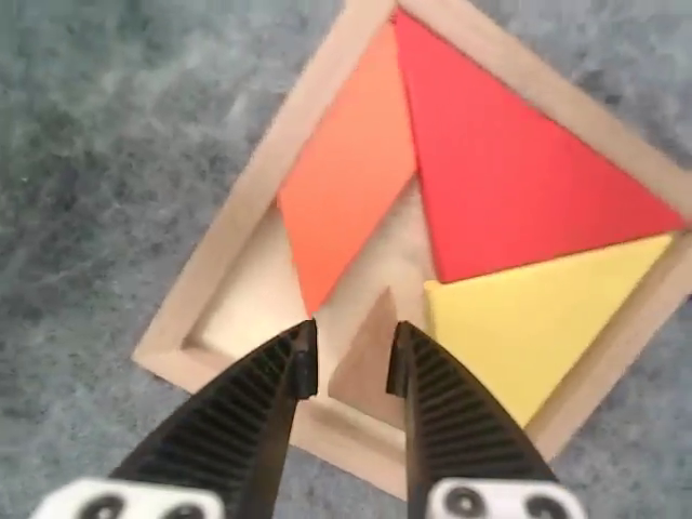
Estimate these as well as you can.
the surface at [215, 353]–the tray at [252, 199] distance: 45 mm.
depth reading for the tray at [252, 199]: 124 mm.
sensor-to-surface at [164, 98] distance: 124 mm.
